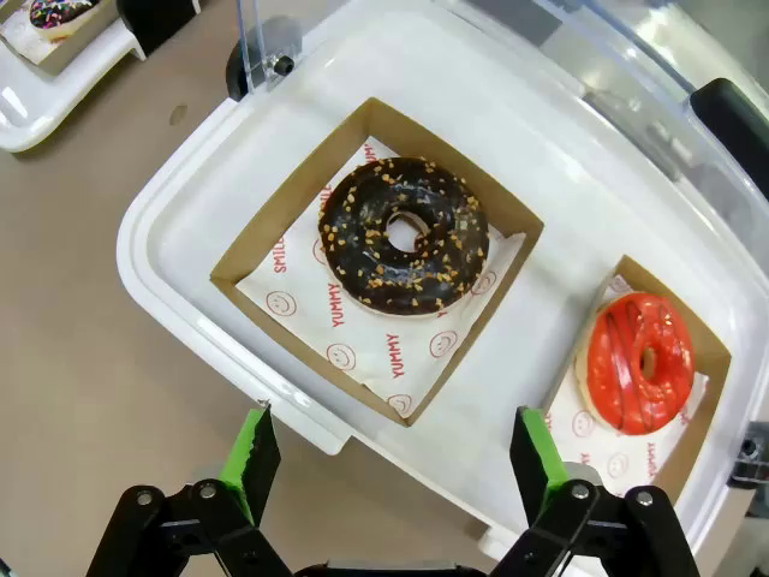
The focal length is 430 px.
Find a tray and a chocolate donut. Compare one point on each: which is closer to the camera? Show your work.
Tray: pixel (484, 90), depth ≈ 28.5 cm
Chocolate donut: pixel (393, 281), depth ≈ 21.6 cm
Compare the depths: 21.6 < 28.5
Answer: chocolate donut
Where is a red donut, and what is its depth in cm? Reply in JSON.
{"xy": [633, 367], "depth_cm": 22.6}
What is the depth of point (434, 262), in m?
0.218
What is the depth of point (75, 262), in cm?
23.4
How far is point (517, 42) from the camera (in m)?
0.285
